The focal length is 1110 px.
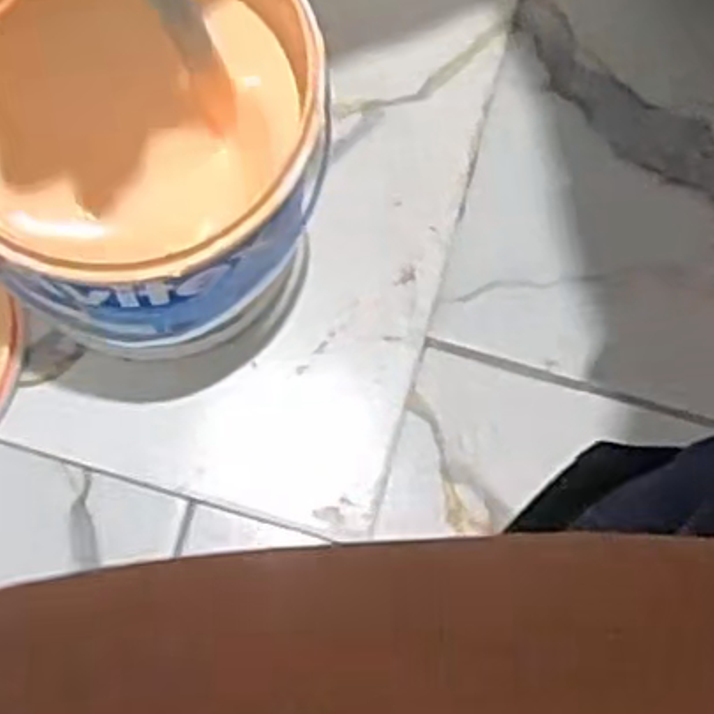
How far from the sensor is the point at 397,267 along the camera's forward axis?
0.673m

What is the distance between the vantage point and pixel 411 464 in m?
0.651

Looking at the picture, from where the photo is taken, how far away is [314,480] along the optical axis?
0.640m

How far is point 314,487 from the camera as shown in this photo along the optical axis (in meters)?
0.639

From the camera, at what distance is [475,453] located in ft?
2.163

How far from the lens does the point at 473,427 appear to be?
662 mm

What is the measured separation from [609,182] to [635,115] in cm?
4.8

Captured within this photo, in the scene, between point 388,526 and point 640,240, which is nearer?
point 388,526

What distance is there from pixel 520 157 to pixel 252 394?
226 mm

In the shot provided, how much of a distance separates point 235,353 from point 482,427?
0.500 feet

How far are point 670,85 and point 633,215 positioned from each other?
9.7cm

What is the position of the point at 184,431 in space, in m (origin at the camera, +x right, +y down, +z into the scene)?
(-0.100, 0.043, 0.639)

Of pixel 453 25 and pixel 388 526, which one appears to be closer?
pixel 388 526

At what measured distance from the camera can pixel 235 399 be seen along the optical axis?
645 mm

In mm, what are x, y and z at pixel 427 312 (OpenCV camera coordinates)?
(42, -26, 671)

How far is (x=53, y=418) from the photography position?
633 millimetres

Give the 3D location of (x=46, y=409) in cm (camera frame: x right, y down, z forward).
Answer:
(-18.0, 3.1, 63.3)

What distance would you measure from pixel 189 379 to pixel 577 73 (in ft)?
1.046

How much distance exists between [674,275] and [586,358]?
3.16 inches

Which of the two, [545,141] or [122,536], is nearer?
[122,536]

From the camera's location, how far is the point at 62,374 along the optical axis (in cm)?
63.5
